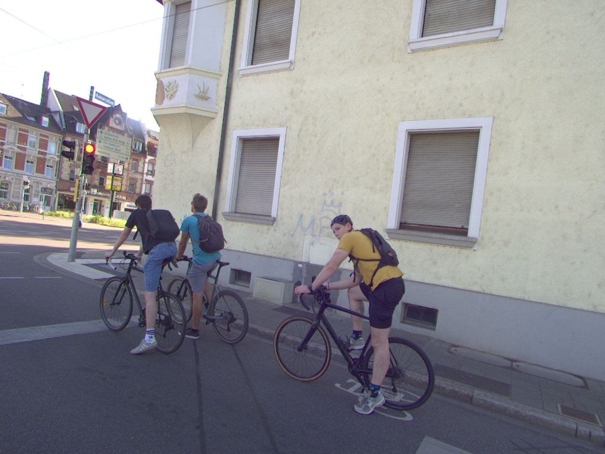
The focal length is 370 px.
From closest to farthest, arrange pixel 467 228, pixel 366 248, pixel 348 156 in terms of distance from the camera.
pixel 366 248 → pixel 467 228 → pixel 348 156

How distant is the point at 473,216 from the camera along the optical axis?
6.15 meters

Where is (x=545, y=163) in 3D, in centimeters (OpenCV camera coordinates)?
(369, -92, 574)

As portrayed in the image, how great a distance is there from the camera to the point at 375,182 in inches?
278

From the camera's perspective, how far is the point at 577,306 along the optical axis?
5.37 meters

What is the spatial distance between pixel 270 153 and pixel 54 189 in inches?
2265

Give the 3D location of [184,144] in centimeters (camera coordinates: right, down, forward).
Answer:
(-307, -207, 976)

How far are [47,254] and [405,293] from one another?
11.5 metres

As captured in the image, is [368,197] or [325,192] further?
[325,192]

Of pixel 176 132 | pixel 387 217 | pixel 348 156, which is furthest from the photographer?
pixel 176 132

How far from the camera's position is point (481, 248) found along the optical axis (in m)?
6.07

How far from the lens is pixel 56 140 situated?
5382 centimetres

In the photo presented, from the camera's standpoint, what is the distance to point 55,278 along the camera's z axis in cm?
783

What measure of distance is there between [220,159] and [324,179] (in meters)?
2.84

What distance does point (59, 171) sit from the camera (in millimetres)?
54403

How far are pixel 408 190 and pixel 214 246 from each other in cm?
380

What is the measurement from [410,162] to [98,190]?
61.5 meters

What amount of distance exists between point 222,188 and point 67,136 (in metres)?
57.7

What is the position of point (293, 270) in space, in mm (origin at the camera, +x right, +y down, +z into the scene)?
(-188, 869, 7766)

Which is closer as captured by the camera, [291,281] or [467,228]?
[467,228]

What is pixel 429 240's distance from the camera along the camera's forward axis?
6409mm

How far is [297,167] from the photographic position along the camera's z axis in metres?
7.96

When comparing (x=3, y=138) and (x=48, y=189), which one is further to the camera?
(x=48, y=189)
